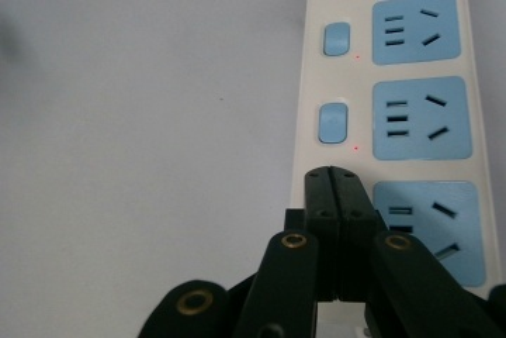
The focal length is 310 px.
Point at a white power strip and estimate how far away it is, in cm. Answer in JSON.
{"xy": [390, 109], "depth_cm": 11.9}
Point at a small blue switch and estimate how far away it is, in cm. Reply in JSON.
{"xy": [336, 40], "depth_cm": 13.6}
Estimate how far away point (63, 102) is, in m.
0.219
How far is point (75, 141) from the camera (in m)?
0.203
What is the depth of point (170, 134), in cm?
18.2
